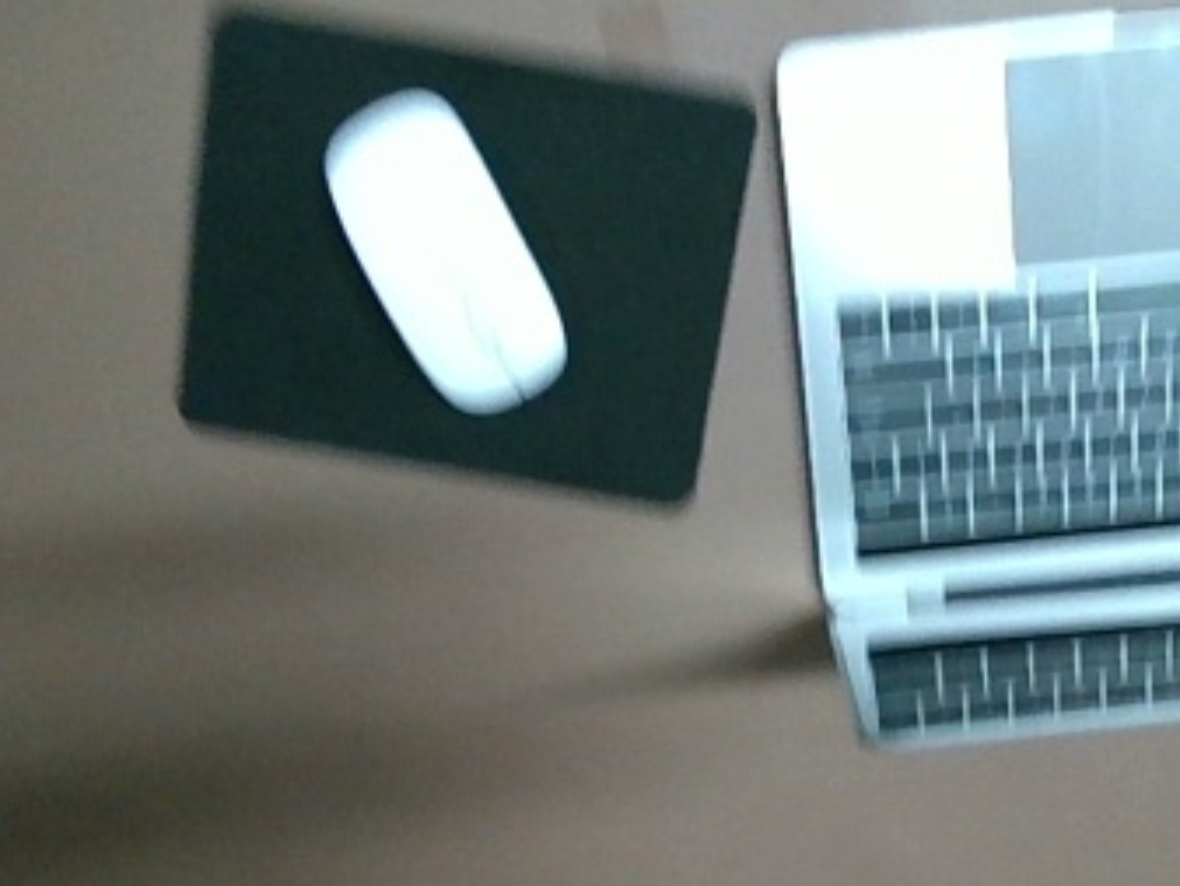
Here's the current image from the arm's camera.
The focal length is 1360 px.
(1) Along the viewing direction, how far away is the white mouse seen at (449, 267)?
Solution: Around 50 centimetres.
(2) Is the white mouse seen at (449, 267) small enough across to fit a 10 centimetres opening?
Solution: Yep
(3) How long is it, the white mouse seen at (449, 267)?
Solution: It measures roughly 12 centimetres.
